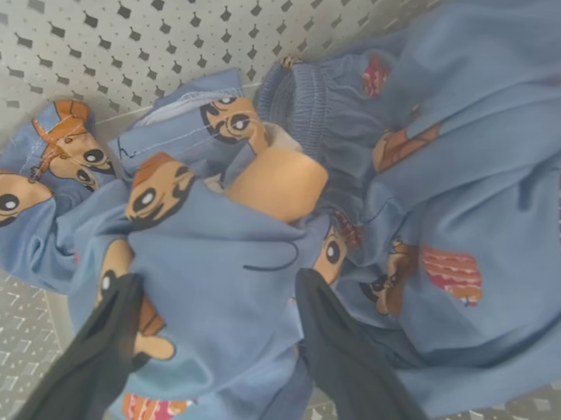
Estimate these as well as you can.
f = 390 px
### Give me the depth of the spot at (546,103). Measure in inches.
It's about 4.1 inches away.

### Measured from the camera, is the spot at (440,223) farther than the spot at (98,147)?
Nope

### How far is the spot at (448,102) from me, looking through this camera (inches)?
I'd estimate 4.3 inches.

